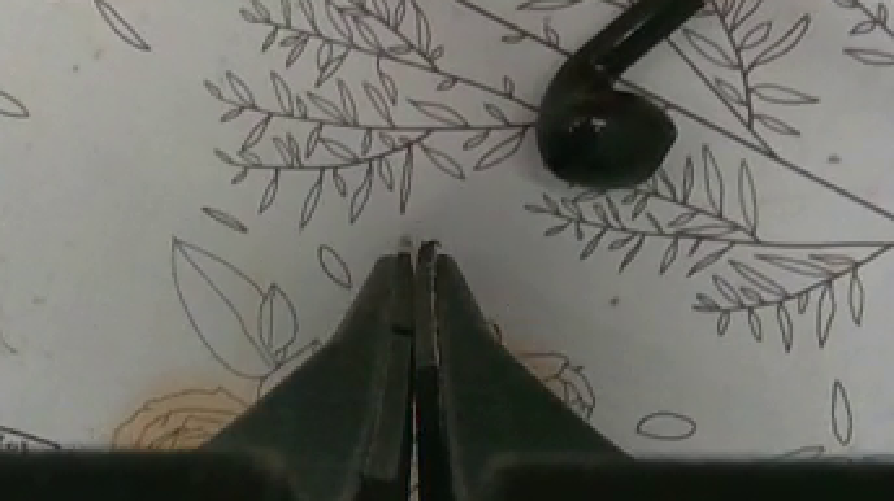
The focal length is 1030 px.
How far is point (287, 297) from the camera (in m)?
0.159
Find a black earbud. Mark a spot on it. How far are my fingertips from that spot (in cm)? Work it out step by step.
Where the fingertips would meet: pixel (417, 280), depth ≈ 14.9 cm
Black earbud: pixel (601, 136), depth ≈ 13.6 cm
Ahead = object depth - fingertip depth = 13.6 - 14.9 = -1.3 cm
Right of the fingertips ≈ 2.4 cm
Down from the fingertips ≈ -2.1 cm
Total distance = √(ahead² + right² + down²) = √((-1.3)² + 2.4² + (-2.1)²) = 3.4 cm
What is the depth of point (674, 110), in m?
0.141
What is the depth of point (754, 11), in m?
0.136
